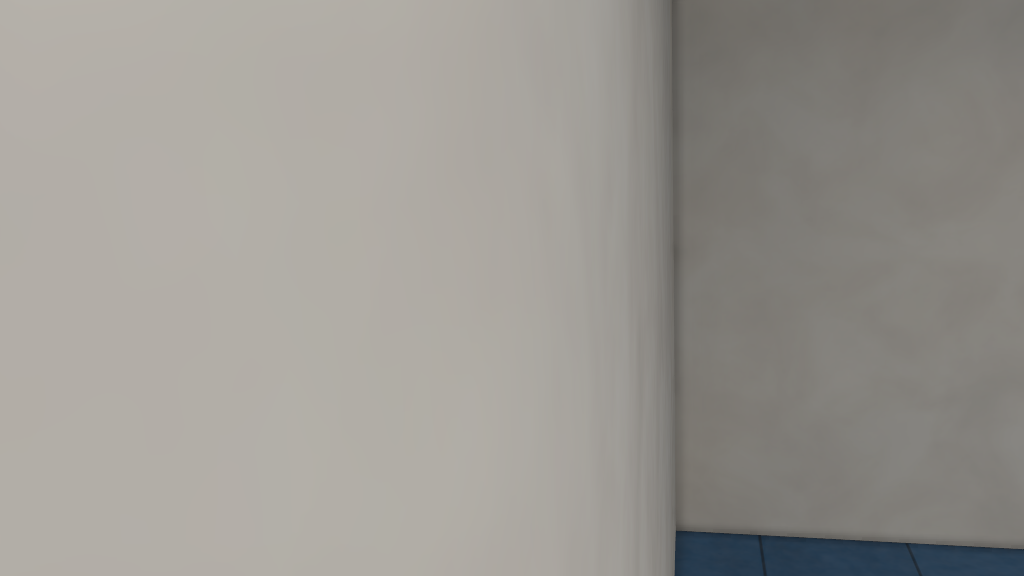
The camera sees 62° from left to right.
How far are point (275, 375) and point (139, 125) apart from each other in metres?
0.04

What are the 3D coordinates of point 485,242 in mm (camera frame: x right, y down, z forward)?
(-7, -12, 221)

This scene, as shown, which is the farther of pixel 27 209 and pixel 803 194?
pixel 803 194

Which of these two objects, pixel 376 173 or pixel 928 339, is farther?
pixel 928 339

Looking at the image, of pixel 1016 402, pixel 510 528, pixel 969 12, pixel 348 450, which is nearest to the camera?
pixel 348 450

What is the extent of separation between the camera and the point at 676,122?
2790 millimetres

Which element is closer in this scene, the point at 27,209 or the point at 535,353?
the point at 27,209

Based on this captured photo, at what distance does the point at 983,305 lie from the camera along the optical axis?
2.76m

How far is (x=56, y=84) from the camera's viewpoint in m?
0.07

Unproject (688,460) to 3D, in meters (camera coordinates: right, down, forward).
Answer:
(0.638, 0.624, 3.102)

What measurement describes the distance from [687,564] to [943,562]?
85.5 centimetres

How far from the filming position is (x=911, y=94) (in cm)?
263.2

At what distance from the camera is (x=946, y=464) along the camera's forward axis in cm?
292.2

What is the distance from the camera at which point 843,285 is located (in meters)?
2.83

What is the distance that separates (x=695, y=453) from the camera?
10.135ft

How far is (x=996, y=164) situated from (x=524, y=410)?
9.272 ft

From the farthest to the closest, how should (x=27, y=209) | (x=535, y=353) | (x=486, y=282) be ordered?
1. (x=535, y=353)
2. (x=486, y=282)
3. (x=27, y=209)

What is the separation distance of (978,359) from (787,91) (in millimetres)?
1083

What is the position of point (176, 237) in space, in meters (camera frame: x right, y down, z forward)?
(-0.034, -0.005, 0.088)

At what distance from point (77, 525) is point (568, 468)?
30.9 centimetres

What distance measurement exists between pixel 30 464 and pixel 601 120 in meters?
0.47

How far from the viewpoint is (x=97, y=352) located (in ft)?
0.25

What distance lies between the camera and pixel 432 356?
175mm
